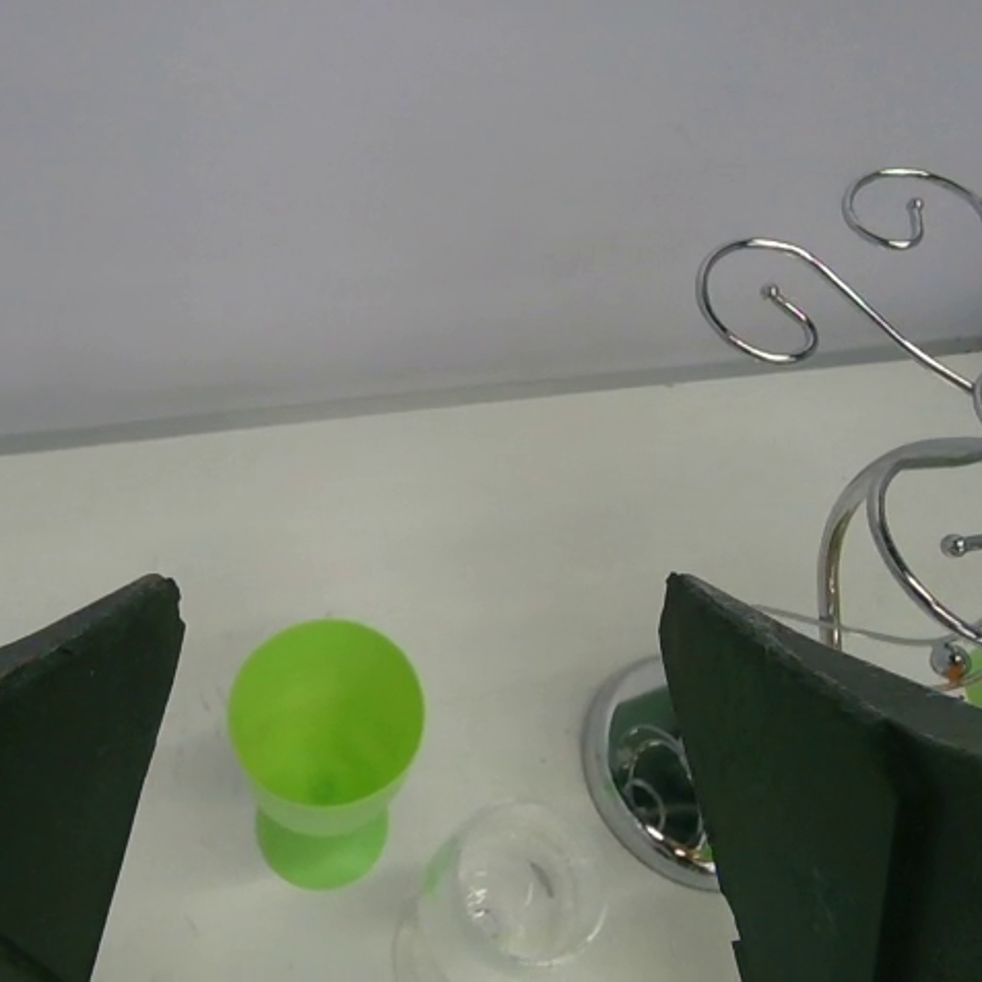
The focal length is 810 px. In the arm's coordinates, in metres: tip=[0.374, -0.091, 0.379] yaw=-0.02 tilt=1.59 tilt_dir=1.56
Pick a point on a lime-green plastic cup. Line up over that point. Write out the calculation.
Lime-green plastic cup: at (326, 704)
Spot straight below the gripper: (338, 975)
Offset right in the picture ≈ -0.018 m
Offset up in the picture ≈ 0.099 m
Picture right, in the arm's axes = (cos(yaw), sin(yaw)) = (cos(-0.02), sin(-0.02)) = (1.000, -0.020)
Picture up, in the arm's axes = (-sin(yaw), cos(yaw)) = (0.020, 1.000)
Move = offset right * picture right + offset up * picture up = -0.018 * (1.000, -0.020) + 0.099 * (0.020, 1.000) = (-0.016, 0.099) m
Goal = tip + move = (0.374, -0.091) + (-0.016, 0.099) = (0.358, 0.008) m
Length of the move = sqrt((-0.016)^2 + 0.099^2) = 0.100 m
Lined up before moving (within 0.02 m)? 0.100 >= 0.02, so no
